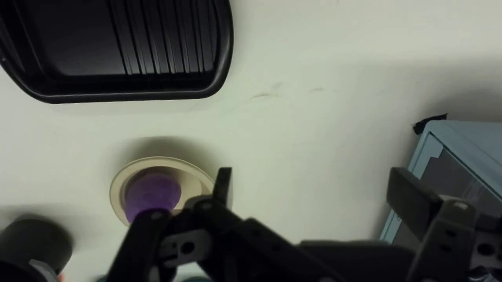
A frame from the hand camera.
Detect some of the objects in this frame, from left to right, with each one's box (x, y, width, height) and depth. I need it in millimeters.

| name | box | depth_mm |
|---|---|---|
| black baking tray | [0, 0, 233, 103] | 327 |
| black cup | [0, 217, 72, 64] | 425 |
| beige bowl | [110, 157, 104, 69] | 427 |
| purple ball | [125, 173, 56, 50] | 381 |

